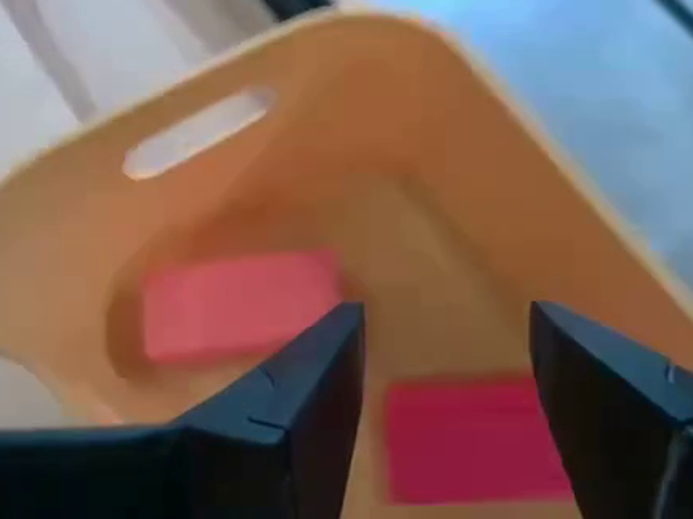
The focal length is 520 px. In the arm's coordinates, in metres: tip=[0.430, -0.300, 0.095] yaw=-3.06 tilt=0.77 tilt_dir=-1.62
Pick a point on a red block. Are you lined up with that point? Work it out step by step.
Red block: at (231, 305)
Where the gripper would land, going straight down: (405, 372)
Error right in the picture: about -0.056 m
Error up in the picture: about 0.016 m
Picture right, in the arm's axes = (cos(yaw), sin(yaw)) = (cos(-3.06), sin(-3.06)) = (-0.997, -0.082)
Picture up, in the arm's axes = (-sin(yaw), cos(yaw)) = (0.082, -0.997)
Move = error right * picture right + error up * picture up = -0.056 * (-0.997, -0.082) + 0.016 * (0.082, -0.997) = (0.057, -0.011) m
New position = tip + move = (0.430, -0.300) + (0.057, -0.011) = (0.487, -0.311) m
Distance to move = sqrt(0.057^2 + (-0.011)^2) = 0.058 m
Lined up (within 0.02 m)? 0.058 >= 0.02, so no
